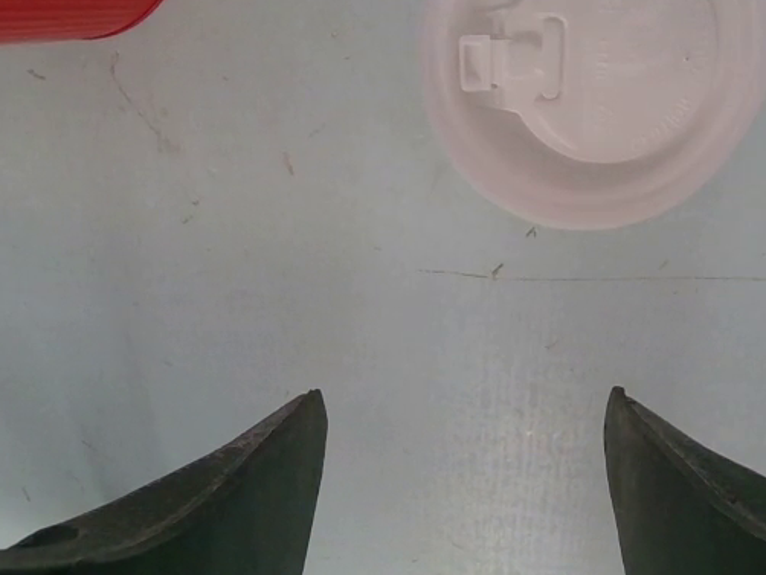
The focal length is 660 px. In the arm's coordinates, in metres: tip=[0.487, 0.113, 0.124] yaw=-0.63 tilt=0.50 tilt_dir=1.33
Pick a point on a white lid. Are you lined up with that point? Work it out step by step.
White lid: at (600, 63)
Where the gripper would land: (523, 256)
Error right in the picture ≈ 0.023 m
Error up in the picture ≈ 0.069 m
Picture right, in the arm's axes = (cos(yaw), sin(yaw)) = (cos(-0.63), sin(-0.63)) = (0.808, -0.589)
Picture up, in the arm's axes = (-sin(yaw), cos(yaw)) = (0.589, 0.808)
Move = error right × picture right + error up × picture up = 0.023 × (0.808, -0.589) + 0.069 × (0.589, 0.808) = (0.059, 0.042) m
Target = tip + move = (0.487, 0.113) + (0.059, 0.042) = (0.546, 0.155) m
Length of the move = √(0.059² + 0.042²) = 0.072 m
Lined up (within 0.02 m)? 0.072 ≥ 0.02, so no
